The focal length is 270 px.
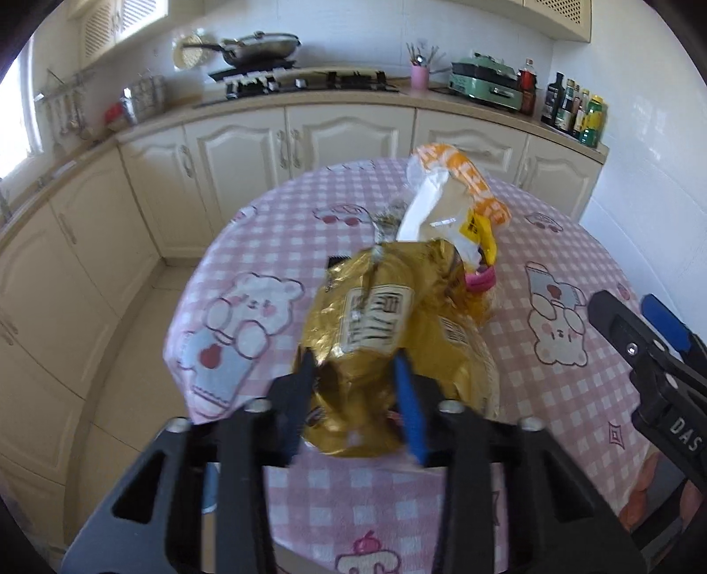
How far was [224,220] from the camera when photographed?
1.055 metres

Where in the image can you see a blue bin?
(210, 490)

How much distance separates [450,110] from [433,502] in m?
0.915

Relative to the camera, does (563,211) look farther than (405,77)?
No

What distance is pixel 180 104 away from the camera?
1061 mm

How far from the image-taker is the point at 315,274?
246 mm

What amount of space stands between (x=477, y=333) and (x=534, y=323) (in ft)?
0.335

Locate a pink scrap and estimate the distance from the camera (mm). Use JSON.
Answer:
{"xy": [480, 280], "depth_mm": 189}

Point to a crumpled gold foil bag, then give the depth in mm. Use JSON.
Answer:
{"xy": [379, 336], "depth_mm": 114}

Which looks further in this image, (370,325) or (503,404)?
(503,404)

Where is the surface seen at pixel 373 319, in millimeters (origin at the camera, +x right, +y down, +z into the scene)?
(9, 14, 119)

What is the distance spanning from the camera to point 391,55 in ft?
3.078

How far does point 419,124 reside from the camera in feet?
2.402

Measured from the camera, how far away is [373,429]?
10.0cm

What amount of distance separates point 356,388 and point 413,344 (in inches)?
1.40

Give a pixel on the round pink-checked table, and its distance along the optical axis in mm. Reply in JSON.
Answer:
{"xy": [553, 247], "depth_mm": 292}

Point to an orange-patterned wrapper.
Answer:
[463,176]

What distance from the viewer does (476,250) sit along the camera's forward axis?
184 mm

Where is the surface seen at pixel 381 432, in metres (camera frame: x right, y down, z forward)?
(0.012, 0.060, 0.101)

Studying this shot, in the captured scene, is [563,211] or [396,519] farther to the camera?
[563,211]

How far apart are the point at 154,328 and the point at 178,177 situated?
67.9 centimetres

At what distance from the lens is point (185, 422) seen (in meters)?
0.065
